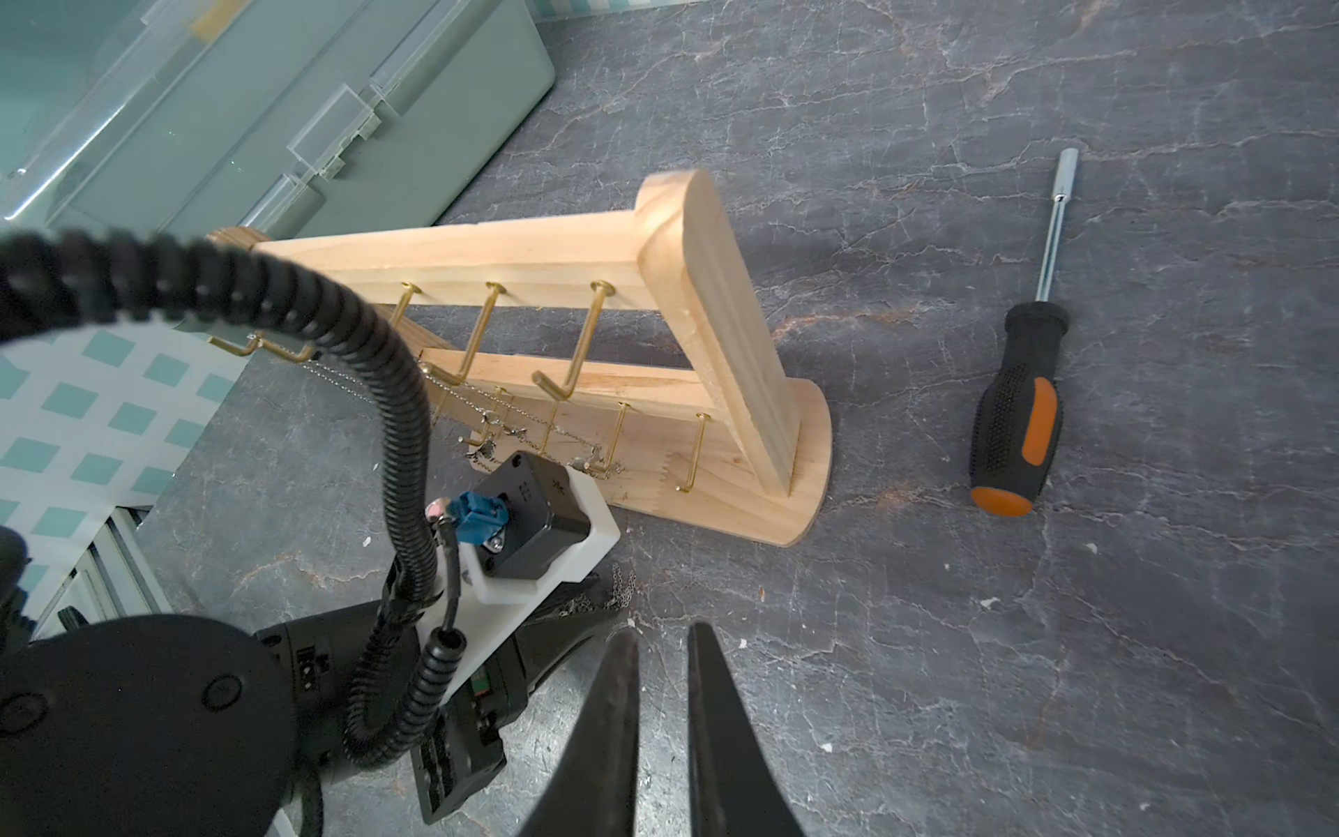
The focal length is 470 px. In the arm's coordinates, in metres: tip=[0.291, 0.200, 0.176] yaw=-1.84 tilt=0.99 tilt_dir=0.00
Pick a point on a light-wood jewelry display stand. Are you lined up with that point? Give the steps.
Light-wood jewelry display stand: at (713, 448)
Spot straight below the gripper: (785, 668)
Error right in the image ≈ -0.027 m
Error up in the image ≈ 0.108 m
Image right, in the arm's axes = (cos(yaw), sin(yaw)) = (cos(-1.84), sin(-1.84)) = (-0.266, -0.964)
Image up, in the arm's axes = (-sin(yaw), cos(yaw)) = (0.964, -0.266)
Move = error right × image right + error up × image up = -0.027 × (-0.266, -0.964) + 0.108 × (0.964, -0.266) = (0.111, -0.003) m
Goal = tip + move = (0.291, 0.200) + (0.111, -0.003) = (0.402, 0.197) m
Distance to move = √(0.111² + (-0.003)²) = 0.111 m
Lined up (within 0.02 m)? 0.111 ≥ 0.02, so no
